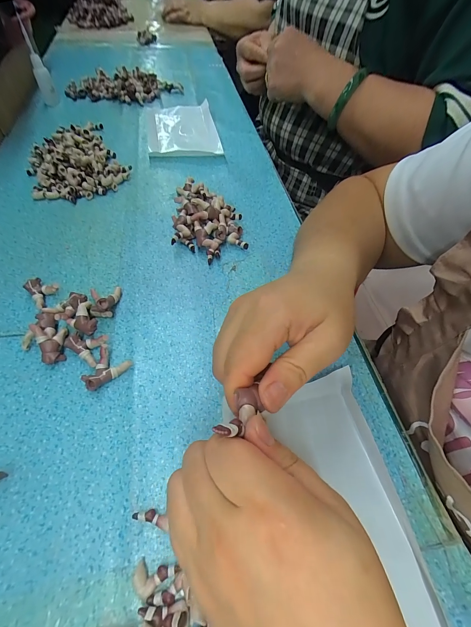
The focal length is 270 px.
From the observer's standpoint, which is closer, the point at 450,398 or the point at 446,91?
the point at 450,398

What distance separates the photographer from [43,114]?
52.2 cm

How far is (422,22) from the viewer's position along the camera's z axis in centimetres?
35.4

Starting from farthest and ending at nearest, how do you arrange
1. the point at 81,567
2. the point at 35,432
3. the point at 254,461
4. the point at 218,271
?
the point at 218,271
the point at 35,432
the point at 81,567
the point at 254,461

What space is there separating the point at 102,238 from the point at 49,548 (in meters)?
0.293

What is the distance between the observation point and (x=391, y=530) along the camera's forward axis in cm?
17.1

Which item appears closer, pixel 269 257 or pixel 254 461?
pixel 254 461

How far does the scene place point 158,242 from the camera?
0.325 meters

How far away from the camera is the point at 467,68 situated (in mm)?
333

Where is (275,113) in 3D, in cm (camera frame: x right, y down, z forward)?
(7.3, -36.4, 53.0)

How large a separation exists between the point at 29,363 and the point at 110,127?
46.0 centimetres

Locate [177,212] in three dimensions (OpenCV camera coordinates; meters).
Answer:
(-0.077, -0.129, 0.361)

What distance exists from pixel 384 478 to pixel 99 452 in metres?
0.211

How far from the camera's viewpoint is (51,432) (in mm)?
192

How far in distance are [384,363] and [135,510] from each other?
0.291 m

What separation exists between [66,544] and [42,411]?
95 millimetres

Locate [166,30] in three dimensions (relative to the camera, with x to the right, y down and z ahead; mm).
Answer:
(-237, -952, 990)

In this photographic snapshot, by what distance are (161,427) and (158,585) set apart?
0.092m

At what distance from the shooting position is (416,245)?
27.2cm

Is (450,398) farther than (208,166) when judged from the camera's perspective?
No

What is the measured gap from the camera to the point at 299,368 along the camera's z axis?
14.4 cm

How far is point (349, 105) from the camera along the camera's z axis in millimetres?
390

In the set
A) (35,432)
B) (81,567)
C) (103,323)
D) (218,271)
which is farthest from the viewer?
(218,271)
